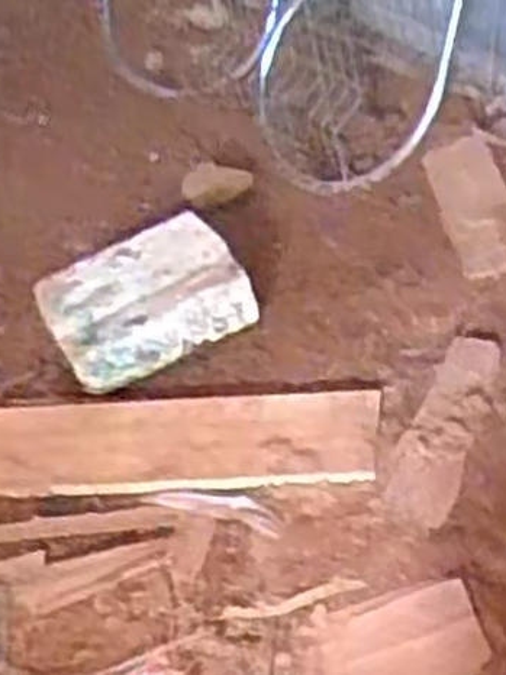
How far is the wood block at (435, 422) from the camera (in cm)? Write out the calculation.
Edge pixels: (477, 337), (410, 523)
Real span ≈ 16.3 cm
Span in pixels = √((477 - 410)² + (523 - 337)²) = 198 px
Focal length ≈ 1130 px
Depth = focal length · real span / span in pixels = 1130 · 16.3 / 198 = 93.0 cm
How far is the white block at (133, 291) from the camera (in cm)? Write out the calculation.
Edge pixels: (58, 346), (237, 260)
Real span ≈ 17.9 cm
Span in pixels = √((237 - 58)² + (346 - 260)²) = 199 px
Depth = focal length · real span / span in pixels = 1130 · 17.9 / 199 = 101.6 cm
